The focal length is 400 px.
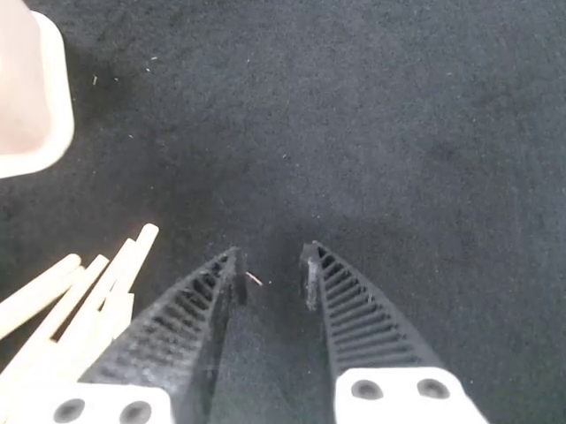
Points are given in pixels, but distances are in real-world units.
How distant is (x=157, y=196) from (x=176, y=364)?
0.290 feet

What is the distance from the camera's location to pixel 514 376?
148 mm

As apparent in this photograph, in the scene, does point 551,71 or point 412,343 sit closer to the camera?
point 412,343

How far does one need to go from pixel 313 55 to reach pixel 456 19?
0.068 m

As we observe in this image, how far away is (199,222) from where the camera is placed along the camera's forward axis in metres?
0.158

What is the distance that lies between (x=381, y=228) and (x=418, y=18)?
0.099 metres

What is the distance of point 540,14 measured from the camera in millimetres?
183

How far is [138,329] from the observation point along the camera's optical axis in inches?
3.75

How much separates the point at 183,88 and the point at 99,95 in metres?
0.035

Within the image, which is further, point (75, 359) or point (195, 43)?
point (195, 43)

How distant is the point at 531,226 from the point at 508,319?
38 mm

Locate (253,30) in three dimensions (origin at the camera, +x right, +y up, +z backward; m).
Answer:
(-0.017, 0.081, -0.178)

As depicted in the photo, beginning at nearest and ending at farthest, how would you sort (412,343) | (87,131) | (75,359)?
1. (412,343)
2. (75,359)
3. (87,131)

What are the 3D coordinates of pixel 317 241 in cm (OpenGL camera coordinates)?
(1.0, -1.2, -15.8)

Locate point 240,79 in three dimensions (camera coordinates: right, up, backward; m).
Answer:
(-0.022, 0.058, -0.172)

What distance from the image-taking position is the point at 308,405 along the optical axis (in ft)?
0.472

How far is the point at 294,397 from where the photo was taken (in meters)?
0.144

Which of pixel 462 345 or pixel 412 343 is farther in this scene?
pixel 462 345

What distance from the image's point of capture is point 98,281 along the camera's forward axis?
15.2cm

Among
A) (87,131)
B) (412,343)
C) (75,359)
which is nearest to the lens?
(412,343)

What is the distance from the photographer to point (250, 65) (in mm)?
174

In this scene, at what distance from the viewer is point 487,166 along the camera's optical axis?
0.545 feet

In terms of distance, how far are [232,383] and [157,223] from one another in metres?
0.067
